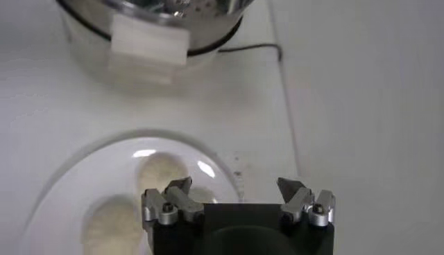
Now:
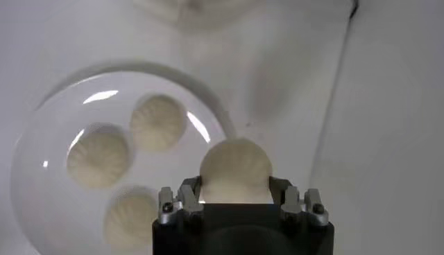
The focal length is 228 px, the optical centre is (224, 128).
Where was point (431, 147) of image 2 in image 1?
[433, 65]
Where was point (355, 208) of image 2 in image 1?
[395, 152]
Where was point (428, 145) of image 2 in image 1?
[430, 65]
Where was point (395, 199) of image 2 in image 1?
[428, 122]
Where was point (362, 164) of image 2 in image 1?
[379, 113]
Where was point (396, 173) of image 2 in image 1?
[415, 102]
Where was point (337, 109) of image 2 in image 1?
[330, 82]
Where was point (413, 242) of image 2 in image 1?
out of view
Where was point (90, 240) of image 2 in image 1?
out of view
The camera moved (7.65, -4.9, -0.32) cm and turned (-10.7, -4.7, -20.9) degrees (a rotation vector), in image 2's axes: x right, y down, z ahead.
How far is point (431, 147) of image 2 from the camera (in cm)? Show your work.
Same point in image 1: (433, 65)
Lens distortion: small
With the camera's turn undone = (433, 65) rotated by (10.7, 4.7, 20.9) degrees = (498, 105)
Disparity in x = 498 − 431 = 67 px
Pixels from centre = 498 − 224 = 274 px
Depth = (focal length × move right − pixels from centre × move ahead) / disparity = (228 × 7.65 − 274 × (-0.32)) / 67 = (1744.2 − (-87.68)) / 67 = 1831.88 / 67 = 27.3 cm
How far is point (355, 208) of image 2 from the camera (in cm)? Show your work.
Same point in image 1: (395, 152)
Lens distortion: small
With the camera's turn undone = (395, 152) rotated by (10.7, 4.7, 20.9) degrees = (407, 176)
Disparity in x = 407 − 355 = 52 px
Pixels from centre = 407 − 224 = 183 px
Depth = (focal length × move right − pixels from centre × move ahead) / disparity = (228 × 7.65 − 183 × (-0.32)) / 52 = (1744.2 − (-58.56)) / 52 = 1802.76 / 52 = 34.7 cm
